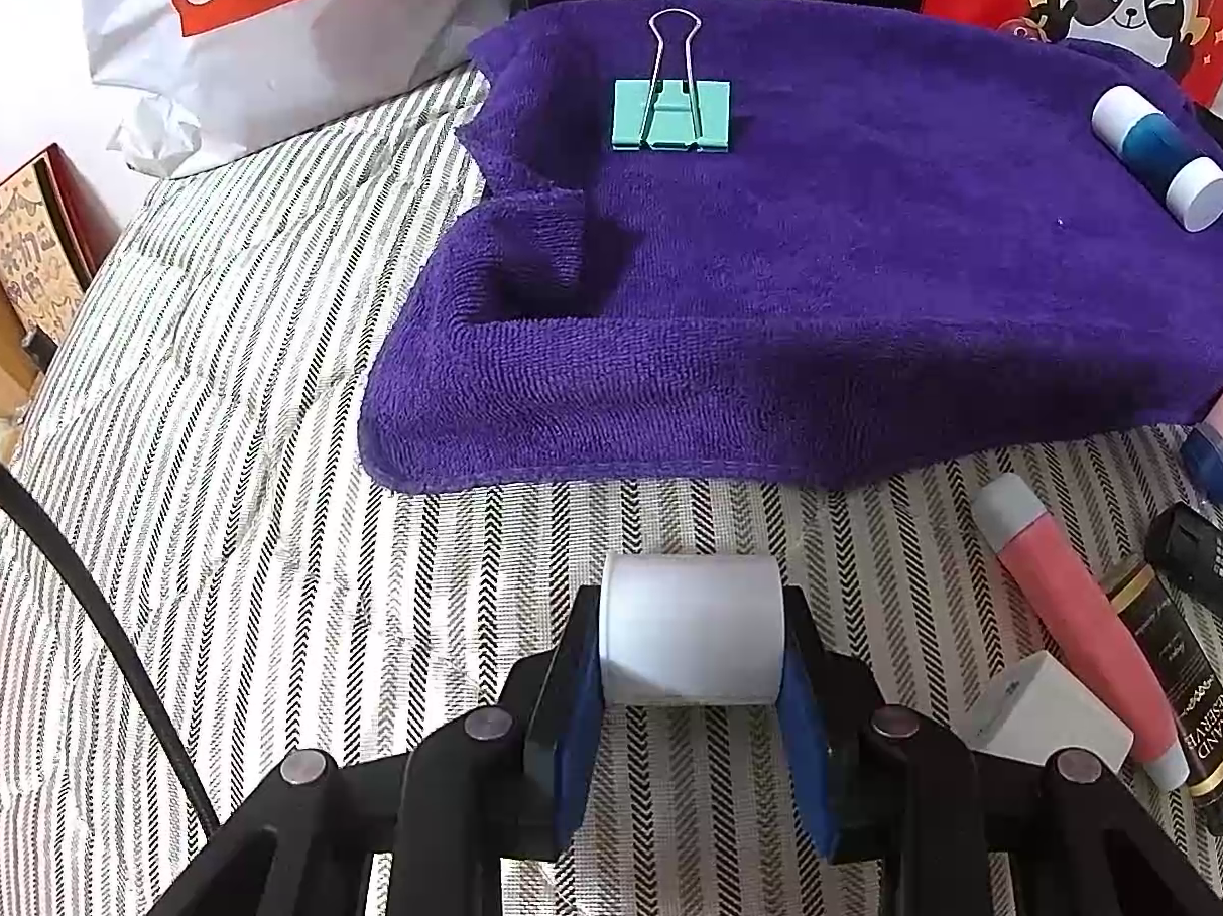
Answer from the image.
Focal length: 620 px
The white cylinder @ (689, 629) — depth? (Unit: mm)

99 millimeters.

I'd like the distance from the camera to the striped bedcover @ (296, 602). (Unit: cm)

Estimated at 12.3 centimeters.

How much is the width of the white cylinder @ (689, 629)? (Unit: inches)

I'd put it at 1.2 inches.

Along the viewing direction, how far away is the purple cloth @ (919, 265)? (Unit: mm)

The depth is 174 millimeters.

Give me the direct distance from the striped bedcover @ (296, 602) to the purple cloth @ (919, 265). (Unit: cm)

It's about 19.5 centimeters.

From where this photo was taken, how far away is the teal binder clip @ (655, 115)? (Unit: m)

It's 0.195 meters away.

